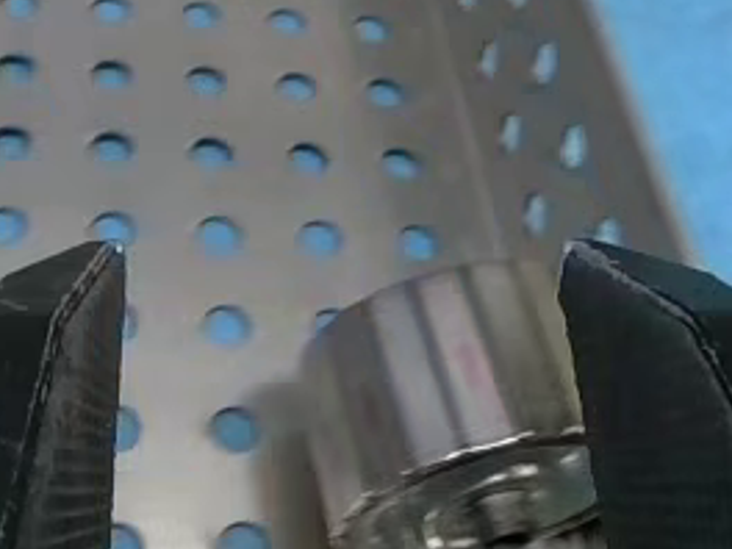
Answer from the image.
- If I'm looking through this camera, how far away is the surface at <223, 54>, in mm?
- About 175 millimetres.
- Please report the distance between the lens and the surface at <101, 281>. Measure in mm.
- About 99 millimetres.
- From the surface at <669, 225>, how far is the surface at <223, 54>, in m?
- About 0.077 metres.
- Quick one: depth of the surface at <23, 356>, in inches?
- About 2.9 inches.
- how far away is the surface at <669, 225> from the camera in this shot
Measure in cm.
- About 13.6 centimetres.
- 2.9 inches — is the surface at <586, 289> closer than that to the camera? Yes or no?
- No.
